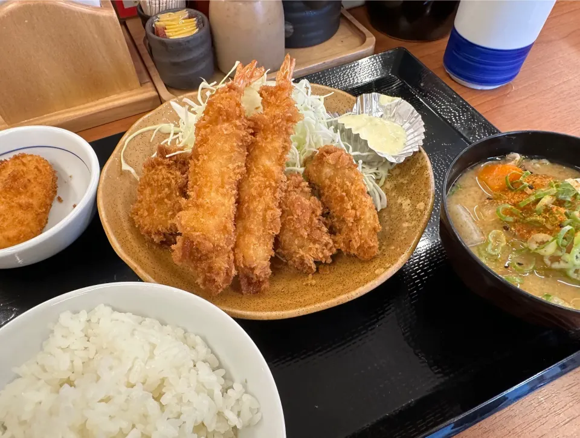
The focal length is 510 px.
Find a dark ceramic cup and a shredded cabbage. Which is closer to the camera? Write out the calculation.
Dark ceramic cup: at (182, 54), depth ≈ 45.9 cm
Shredded cabbage: at (302, 134), depth ≈ 39.6 cm
Comparison: 39.6 < 45.9
Closer: shredded cabbage
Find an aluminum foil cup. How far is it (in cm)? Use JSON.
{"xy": [390, 114], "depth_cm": 40.9}
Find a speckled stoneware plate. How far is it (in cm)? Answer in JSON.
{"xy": [283, 281], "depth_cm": 33.9}
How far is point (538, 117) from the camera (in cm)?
47.8
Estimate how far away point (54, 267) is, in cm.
35.5
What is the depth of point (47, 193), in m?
0.38
